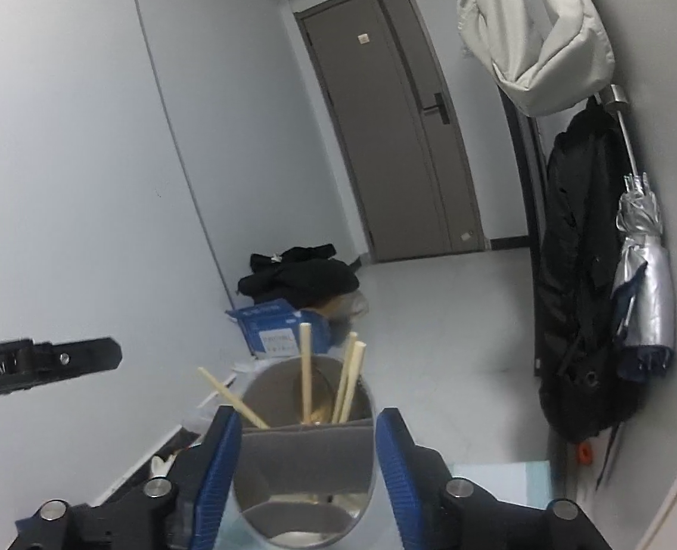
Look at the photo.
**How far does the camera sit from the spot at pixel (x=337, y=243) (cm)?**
Roughly 245.5 centimetres from the viewpoint.

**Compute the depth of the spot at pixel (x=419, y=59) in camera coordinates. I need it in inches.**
I'd estimate 81.9 inches.

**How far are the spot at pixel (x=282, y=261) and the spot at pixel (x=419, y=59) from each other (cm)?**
Roughly 169.4 centimetres.

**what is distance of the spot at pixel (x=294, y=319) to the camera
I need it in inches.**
The camera is 55.1 inches from the spot at pixel (x=294, y=319).

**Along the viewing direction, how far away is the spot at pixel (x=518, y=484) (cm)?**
Looks like 27.4 centimetres.

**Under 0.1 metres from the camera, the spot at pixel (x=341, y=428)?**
No

